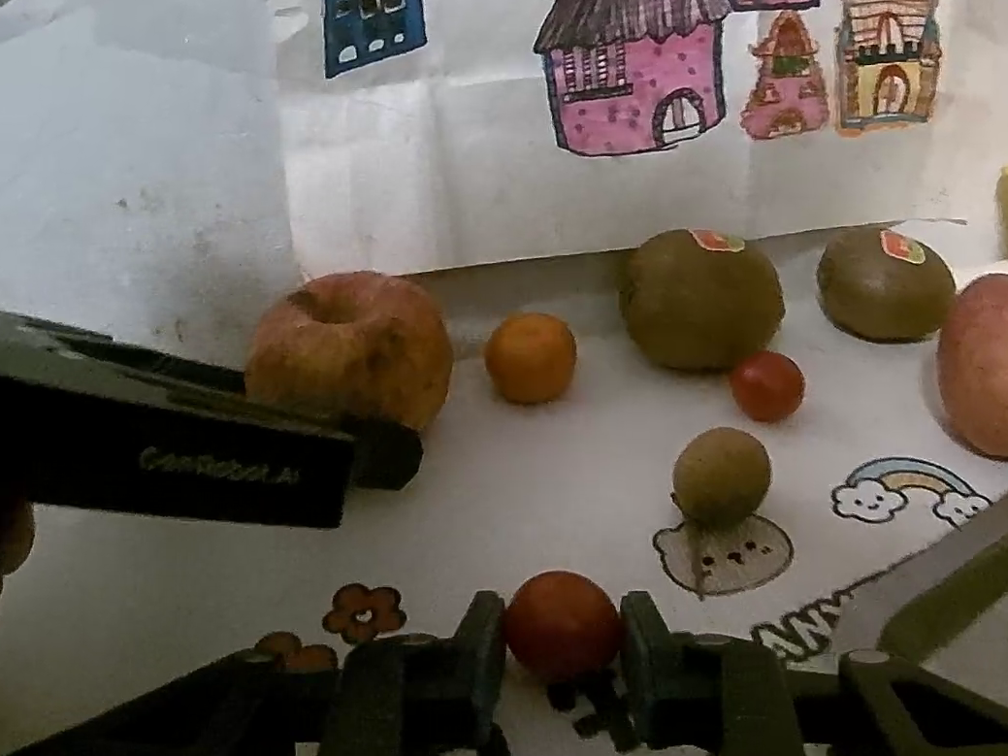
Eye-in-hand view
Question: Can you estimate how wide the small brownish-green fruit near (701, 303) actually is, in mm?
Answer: 62 millimeters

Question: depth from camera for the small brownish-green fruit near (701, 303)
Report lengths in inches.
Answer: 10.0 inches

